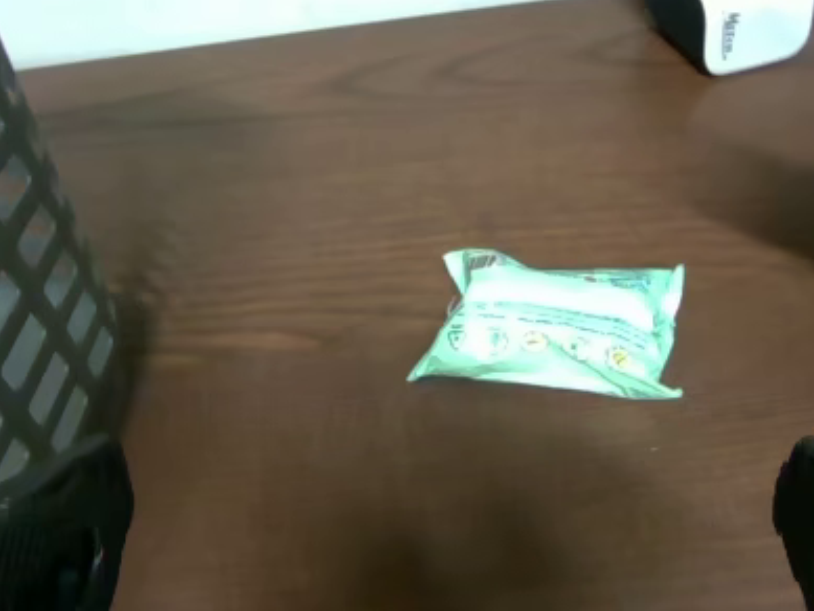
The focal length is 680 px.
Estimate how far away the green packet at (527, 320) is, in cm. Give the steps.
Physical size ≈ 10.8 cm
Edges: (449, 314), (673, 333)
Size in pixels = √((673 − 449)² + (333 − 314)²) = 225 px
Distance from the camera = focal length × physical size ÷ size in pixels = 680 × 10.8 ÷ 225 = 32.6 cm
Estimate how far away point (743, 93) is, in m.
0.475
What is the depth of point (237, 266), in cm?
39.4
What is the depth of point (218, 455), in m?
0.308
